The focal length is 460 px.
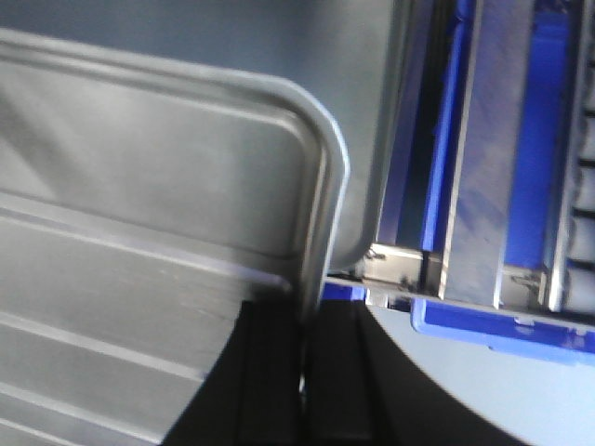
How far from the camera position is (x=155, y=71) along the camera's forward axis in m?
0.123

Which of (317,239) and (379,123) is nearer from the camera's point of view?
(317,239)

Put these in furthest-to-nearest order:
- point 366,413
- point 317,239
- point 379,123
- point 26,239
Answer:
point 379,123, point 26,239, point 317,239, point 366,413

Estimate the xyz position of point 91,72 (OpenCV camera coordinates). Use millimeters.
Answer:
(-58, -38, 130)

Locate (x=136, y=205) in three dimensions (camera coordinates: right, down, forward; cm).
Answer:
(-4.9, -0.1, 14.1)

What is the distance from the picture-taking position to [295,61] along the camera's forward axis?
297 millimetres

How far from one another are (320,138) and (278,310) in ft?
0.143

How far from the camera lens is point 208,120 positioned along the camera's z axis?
12.4 centimetres

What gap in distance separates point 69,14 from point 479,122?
0.884 ft

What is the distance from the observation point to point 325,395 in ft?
0.264

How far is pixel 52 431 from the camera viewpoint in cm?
18.0

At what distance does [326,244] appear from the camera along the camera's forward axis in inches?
4.49

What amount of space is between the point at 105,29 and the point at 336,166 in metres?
0.254

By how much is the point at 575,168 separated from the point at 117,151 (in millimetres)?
276

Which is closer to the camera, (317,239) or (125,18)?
(317,239)

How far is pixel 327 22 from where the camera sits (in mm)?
295

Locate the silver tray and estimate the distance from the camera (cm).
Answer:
[158,195], 13.7 cm

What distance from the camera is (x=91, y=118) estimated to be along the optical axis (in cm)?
13.3
